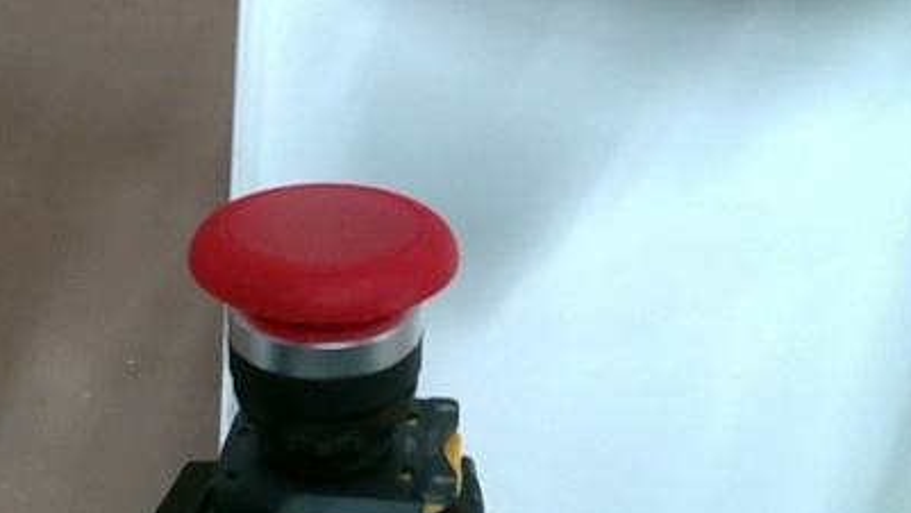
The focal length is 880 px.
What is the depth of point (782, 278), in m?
0.25
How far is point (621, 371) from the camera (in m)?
0.26
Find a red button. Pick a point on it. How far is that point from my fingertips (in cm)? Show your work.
Where the fingertips would meet: at (324, 502), depth ≈ 16.4 cm
Red button: at (314, 259), depth ≈ 12.6 cm
Ahead = object depth - fingertip depth = 12.6 - 16.4 = -3.8 cm
Right of the fingertips ≈ 0.1 cm
Down from the fingertips ≈ -4.9 cm
Total distance = √(ahead² + right² + down²) = √((-3.8)² + 0.1² + (-4.9)²) = 6.2 cm
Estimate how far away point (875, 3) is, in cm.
22.1
